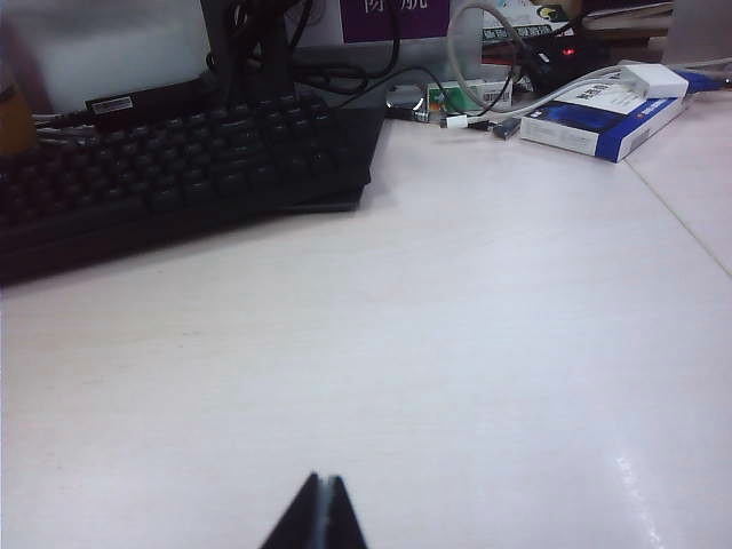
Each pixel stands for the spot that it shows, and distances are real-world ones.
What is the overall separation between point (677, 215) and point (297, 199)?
11.11 inches

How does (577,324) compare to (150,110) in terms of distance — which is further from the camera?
(150,110)

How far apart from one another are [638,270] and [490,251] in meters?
0.094

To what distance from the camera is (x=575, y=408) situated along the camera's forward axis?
0.831 ft

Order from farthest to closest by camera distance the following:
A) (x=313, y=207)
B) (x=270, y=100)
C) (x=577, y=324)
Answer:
1. (x=270, y=100)
2. (x=313, y=207)
3. (x=577, y=324)

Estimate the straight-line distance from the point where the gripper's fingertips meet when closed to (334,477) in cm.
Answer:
14.9

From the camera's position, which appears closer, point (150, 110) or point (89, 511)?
point (89, 511)

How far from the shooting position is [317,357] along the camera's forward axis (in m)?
0.294

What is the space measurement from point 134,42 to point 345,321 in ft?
1.455

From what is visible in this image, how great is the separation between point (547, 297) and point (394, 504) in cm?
16.1

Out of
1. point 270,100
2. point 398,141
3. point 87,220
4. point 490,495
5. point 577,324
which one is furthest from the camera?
point 398,141

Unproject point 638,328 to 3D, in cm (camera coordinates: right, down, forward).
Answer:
(14.7, 3.0, 29.3)

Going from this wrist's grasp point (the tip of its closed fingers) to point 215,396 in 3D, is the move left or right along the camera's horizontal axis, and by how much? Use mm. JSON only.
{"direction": "left", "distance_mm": 76}

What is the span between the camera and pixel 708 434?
23.6cm

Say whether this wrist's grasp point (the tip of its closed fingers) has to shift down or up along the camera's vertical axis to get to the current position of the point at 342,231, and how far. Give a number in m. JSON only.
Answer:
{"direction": "up", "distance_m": 0.072}

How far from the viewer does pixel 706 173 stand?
427mm

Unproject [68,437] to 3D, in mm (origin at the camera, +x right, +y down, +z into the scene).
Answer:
(-155, 82, 263)

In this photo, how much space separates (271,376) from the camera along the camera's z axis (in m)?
0.285

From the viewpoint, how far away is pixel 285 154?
1.347ft

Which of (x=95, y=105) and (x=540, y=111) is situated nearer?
(x=540, y=111)

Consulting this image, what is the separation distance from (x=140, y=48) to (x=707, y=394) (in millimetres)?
602

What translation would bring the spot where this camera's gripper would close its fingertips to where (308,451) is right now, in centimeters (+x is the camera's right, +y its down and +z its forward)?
(-2.3, 4.5, 15.1)

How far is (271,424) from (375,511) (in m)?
0.070

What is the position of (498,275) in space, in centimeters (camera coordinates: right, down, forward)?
(8.0, -0.1, 34.1)

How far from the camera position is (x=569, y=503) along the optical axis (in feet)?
0.710

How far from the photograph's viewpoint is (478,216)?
40.1 cm

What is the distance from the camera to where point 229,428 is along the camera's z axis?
0.260 meters
